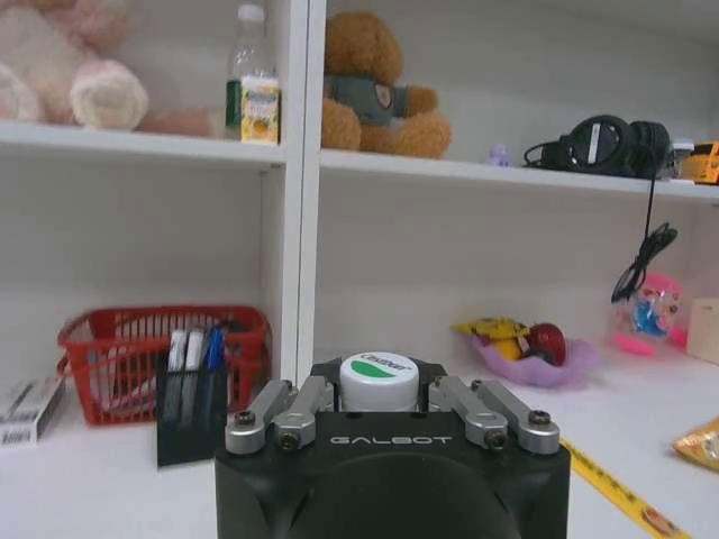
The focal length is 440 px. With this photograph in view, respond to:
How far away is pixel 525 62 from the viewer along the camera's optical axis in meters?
0.828

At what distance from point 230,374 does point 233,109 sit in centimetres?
33.8

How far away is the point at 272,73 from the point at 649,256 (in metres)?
0.593

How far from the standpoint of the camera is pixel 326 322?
784 millimetres

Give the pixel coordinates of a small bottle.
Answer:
(379, 378)

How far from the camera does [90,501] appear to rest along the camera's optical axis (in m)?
0.409

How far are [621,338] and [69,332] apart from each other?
40.24 inches

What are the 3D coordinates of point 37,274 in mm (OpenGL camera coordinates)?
(-455, -3, -627)

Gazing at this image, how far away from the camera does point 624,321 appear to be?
974mm

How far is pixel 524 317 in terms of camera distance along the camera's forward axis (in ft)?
2.997

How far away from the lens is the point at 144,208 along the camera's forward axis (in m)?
0.658

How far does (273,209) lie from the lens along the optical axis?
0.583 metres

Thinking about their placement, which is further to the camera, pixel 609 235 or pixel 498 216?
pixel 609 235

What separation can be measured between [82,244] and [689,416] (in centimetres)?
93.4

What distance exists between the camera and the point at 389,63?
2.105 feet

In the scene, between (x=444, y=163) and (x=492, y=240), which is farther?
(x=492, y=240)

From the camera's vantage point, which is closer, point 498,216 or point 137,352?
point 137,352

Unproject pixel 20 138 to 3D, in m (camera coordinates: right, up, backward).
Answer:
(-0.308, 0.124, -0.403)
